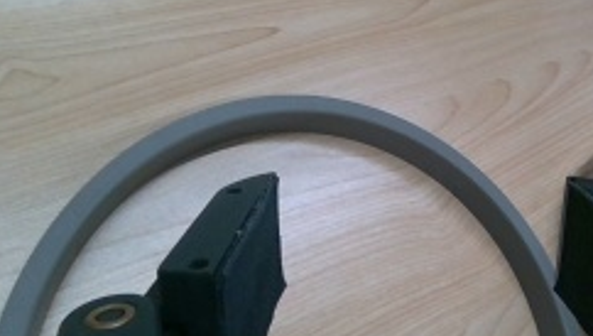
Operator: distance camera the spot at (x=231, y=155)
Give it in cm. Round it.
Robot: Roughly 21 centimetres from the viewpoint.
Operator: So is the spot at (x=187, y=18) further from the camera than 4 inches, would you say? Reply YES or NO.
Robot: YES
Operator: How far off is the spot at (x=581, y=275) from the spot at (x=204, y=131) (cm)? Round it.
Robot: Estimated: 14 centimetres.
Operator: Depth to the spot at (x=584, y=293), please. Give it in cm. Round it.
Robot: Close to 9 centimetres.
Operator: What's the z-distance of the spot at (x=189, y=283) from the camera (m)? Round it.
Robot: Depth: 0.07 metres.
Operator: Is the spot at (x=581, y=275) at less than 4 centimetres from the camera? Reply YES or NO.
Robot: NO
